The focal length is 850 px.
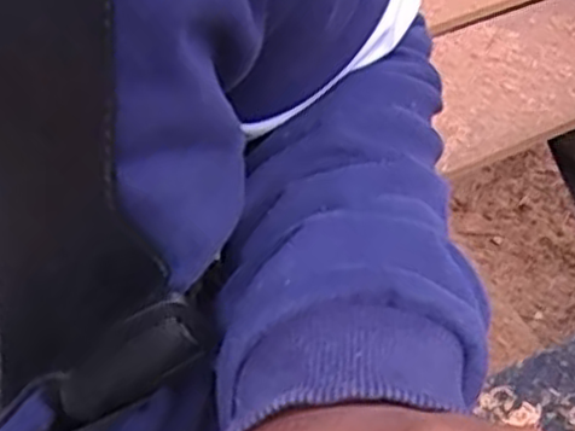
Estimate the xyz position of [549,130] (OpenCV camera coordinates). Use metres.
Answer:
(0.239, -0.077, 0.751)

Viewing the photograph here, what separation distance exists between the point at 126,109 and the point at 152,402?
10.8 centimetres

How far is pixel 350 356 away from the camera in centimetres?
23.5

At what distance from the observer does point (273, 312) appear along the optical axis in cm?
24.9

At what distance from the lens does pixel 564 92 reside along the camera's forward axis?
779 millimetres

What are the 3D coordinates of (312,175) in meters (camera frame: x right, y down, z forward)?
(0.010, -0.014, 0.302)

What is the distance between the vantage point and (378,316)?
0.807 feet

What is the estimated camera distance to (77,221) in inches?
7.90

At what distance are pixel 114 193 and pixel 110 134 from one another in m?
0.014

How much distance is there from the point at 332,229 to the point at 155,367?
0.065m

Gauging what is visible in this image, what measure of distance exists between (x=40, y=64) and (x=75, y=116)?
0.014m

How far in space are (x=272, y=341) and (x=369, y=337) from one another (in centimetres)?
2.7

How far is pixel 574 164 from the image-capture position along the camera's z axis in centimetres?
103.7

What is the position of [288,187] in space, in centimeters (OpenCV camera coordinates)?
(0.1, -1.0, 30.0)

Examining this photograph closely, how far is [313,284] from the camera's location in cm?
25.1

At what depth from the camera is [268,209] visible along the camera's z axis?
0.984 feet

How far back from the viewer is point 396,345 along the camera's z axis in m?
0.242
